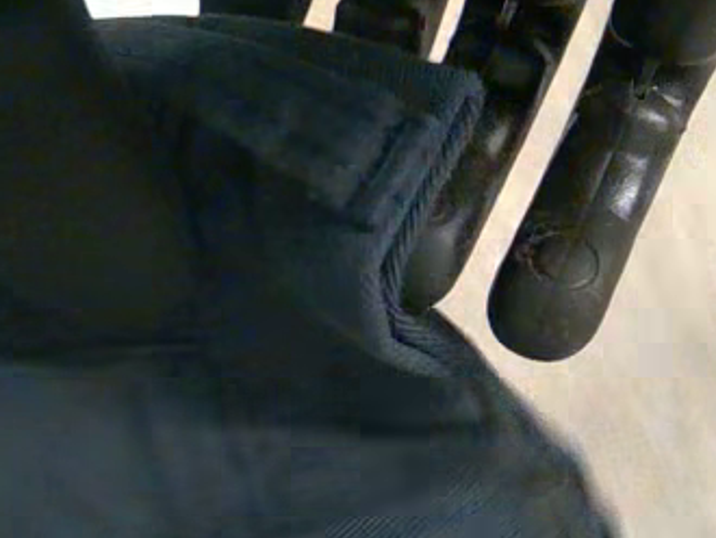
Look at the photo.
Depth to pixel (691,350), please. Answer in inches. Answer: Roughly 22.9 in.
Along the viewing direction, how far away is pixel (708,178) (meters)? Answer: Estimated at 0.624 m.
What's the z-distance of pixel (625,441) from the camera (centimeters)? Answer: I'd estimate 57.3 cm.
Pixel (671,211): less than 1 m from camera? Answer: yes
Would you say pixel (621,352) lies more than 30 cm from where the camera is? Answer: yes
